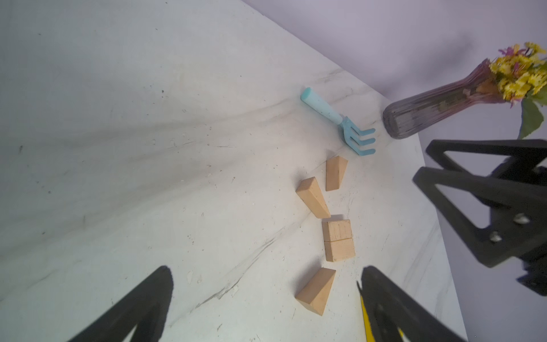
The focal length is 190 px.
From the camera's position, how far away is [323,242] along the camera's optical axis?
1.052ft

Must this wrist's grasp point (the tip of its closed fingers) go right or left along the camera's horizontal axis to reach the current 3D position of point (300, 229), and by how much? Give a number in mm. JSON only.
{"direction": "right", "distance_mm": 48}

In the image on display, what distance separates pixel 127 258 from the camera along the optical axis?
181 millimetres

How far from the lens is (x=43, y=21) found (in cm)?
18.8

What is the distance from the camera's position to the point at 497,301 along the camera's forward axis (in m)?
0.51

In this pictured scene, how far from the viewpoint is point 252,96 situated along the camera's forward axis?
310 millimetres

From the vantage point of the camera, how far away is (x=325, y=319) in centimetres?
28.5

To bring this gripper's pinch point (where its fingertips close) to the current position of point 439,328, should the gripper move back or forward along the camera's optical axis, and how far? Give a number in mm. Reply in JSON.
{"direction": "back", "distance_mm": 35}

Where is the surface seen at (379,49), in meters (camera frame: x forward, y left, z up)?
(0.475, -0.274, 0.275)

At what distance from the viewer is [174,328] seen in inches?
7.38

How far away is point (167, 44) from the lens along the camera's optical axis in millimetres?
252

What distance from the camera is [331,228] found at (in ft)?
1.04

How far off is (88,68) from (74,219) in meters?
0.14

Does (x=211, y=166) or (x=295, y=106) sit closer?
(x=211, y=166)

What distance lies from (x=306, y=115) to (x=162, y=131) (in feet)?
0.82

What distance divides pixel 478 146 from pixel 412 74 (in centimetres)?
48.7

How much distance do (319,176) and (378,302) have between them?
0.912 feet

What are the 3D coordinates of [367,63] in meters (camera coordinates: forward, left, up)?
(0.512, -0.264, 0.261)

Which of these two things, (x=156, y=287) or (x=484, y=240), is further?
(x=484, y=240)

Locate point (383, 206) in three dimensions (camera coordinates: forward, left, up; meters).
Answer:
(0.451, -0.269, -0.083)

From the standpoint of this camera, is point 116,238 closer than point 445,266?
Yes

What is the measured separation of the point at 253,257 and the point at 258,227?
0.117 feet

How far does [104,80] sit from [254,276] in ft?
0.88

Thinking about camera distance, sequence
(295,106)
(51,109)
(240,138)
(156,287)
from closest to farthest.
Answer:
1. (156,287)
2. (51,109)
3. (240,138)
4. (295,106)

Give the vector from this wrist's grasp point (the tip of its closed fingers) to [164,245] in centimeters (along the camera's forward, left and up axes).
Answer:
(10.4, 10.8, -2.4)

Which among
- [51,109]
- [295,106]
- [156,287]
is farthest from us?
[295,106]

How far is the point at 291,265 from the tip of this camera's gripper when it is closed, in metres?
0.20
